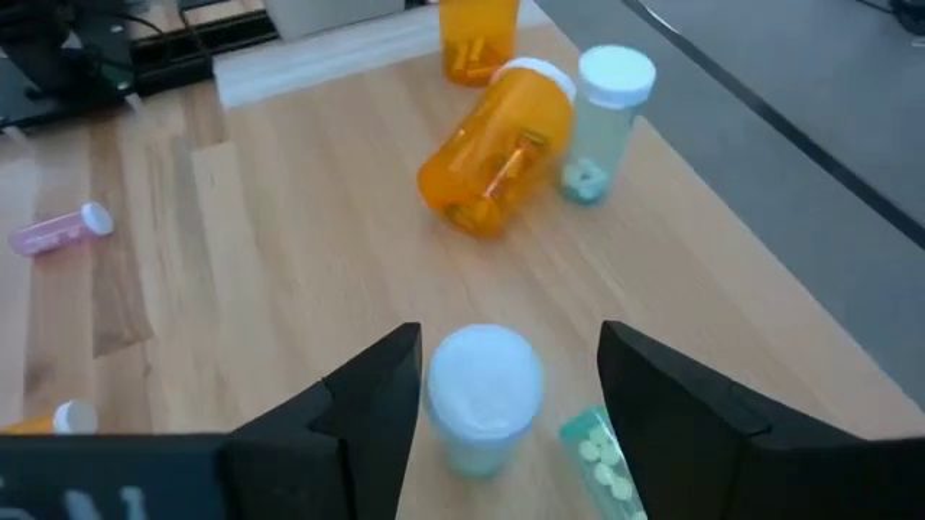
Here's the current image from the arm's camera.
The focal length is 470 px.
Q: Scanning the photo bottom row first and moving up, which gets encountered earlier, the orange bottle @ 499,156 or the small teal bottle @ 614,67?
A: the orange bottle
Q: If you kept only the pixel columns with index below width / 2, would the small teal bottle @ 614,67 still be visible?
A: no
